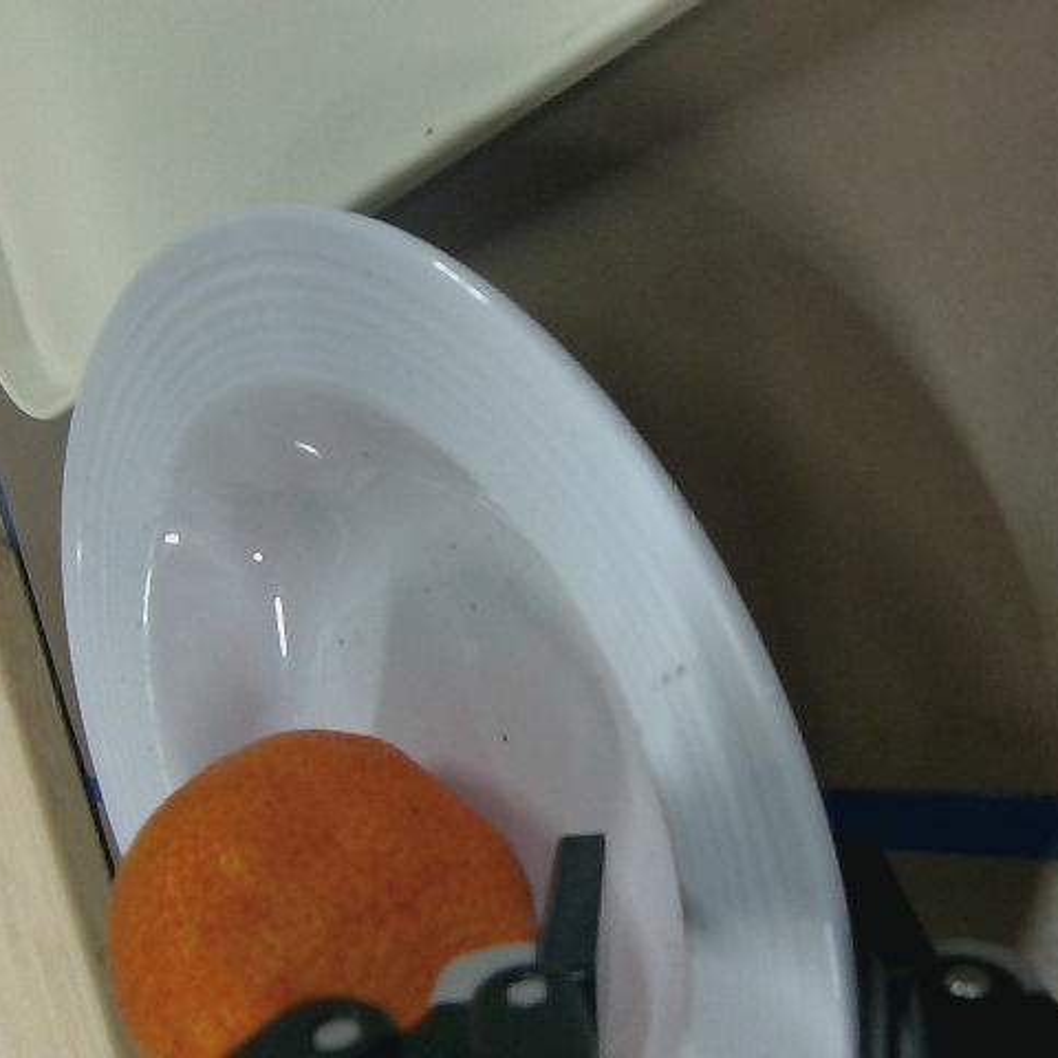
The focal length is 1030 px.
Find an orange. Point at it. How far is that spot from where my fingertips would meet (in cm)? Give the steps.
Where the fingertips would meet: pixel (712, 898), depth ≈ 16.0 cm
Orange: pixel (311, 869), depth ≈ 15.6 cm
Forward = object depth - fingertip depth = 15.6 - 16.0 = -0.4 cm
Right of the fingertips ≈ -6.1 cm
Down from the fingertips ≈ -0.6 cm
Distance = √(forward² + right² + down²) = √((-0.4)² + (-6.1)² + (-0.6)²) = 6.1 cm
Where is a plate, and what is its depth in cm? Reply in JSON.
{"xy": [360, 508], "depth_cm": 19.8}
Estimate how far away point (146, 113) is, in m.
0.244
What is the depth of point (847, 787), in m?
0.158
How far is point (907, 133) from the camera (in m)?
0.133
